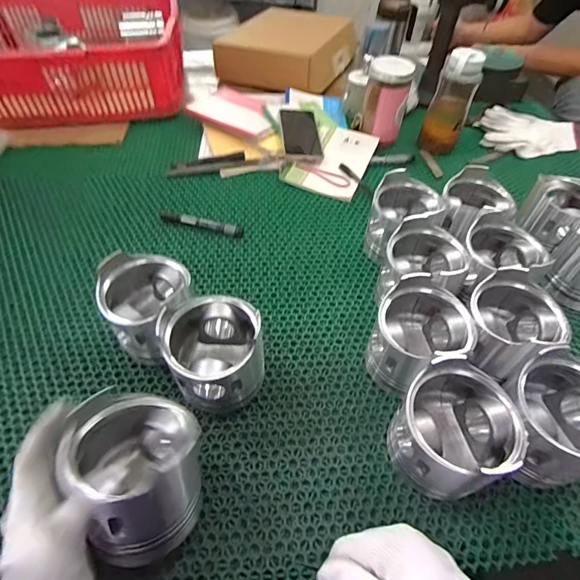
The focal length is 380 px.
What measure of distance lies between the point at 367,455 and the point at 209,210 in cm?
46.5

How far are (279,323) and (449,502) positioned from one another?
10.87 inches

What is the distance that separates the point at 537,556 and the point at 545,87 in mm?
1376

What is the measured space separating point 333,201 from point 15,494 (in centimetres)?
58.3

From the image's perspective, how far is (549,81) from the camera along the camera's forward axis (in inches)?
46.85

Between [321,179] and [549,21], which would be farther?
[549,21]

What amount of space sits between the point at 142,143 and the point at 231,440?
25.26 inches

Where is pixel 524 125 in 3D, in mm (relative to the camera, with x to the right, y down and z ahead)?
(511, -360, 820)

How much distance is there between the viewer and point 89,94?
793 millimetres

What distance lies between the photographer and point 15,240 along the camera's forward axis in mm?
596

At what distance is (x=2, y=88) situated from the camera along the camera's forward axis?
74.0 centimetres

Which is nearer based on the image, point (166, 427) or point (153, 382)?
point (166, 427)

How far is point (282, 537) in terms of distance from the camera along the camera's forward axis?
0.358 meters

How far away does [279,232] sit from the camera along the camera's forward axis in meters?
0.626

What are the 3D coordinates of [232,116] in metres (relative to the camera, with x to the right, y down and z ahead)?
(-0.120, -0.360, 0.782)

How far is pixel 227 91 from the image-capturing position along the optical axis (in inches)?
33.20

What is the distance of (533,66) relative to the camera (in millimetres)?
1031

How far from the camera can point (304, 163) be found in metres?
0.718

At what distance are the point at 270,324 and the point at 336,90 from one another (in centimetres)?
72.1

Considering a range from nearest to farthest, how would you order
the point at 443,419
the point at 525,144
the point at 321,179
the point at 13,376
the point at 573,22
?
the point at 443,419, the point at 13,376, the point at 321,179, the point at 525,144, the point at 573,22

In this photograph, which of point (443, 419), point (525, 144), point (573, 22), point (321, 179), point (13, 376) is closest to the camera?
point (443, 419)

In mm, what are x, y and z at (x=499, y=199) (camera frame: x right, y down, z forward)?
(309, -134, 556)

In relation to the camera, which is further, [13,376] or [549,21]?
[549,21]
